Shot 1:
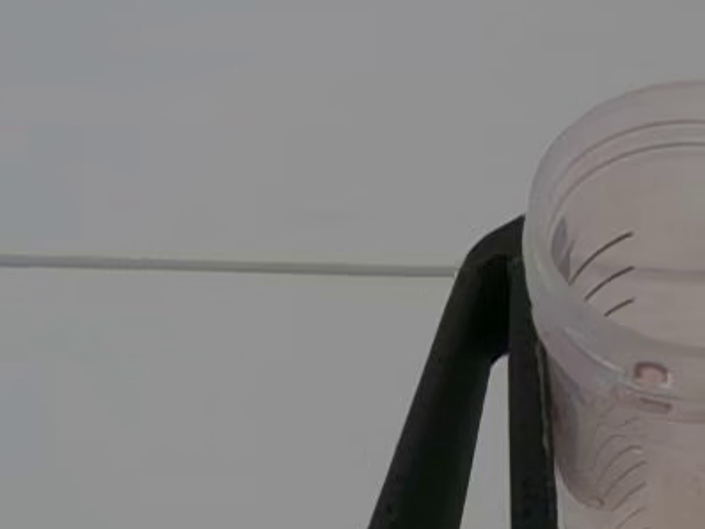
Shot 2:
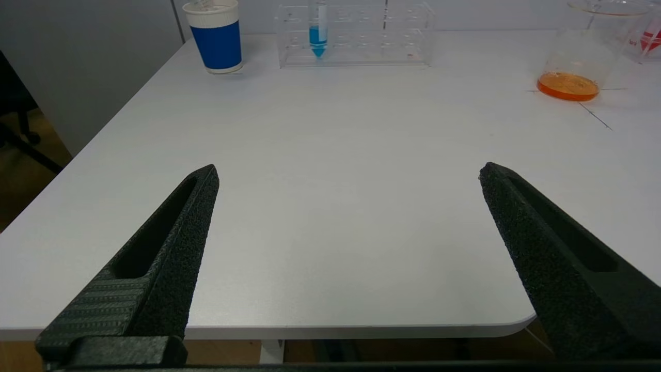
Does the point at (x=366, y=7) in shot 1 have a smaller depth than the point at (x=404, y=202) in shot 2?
no

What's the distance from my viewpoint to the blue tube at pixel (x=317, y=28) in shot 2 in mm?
~517 millimeters

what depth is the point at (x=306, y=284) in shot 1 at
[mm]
~408 millimeters

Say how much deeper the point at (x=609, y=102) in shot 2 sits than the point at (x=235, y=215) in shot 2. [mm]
~130 millimeters

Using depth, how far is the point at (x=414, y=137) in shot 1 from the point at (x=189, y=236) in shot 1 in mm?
~89 millimeters

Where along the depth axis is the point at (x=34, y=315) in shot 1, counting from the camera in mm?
~419 millimeters

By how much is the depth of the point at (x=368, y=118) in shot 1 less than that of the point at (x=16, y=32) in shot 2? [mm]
268 millimeters

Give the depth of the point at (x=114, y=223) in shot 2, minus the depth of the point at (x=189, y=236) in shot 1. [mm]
-133 millimeters

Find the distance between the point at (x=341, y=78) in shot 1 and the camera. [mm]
~458 millimeters

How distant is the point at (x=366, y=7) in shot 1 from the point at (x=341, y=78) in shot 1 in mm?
~40 millimeters

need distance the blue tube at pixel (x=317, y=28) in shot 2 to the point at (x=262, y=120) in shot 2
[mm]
~204 millimeters

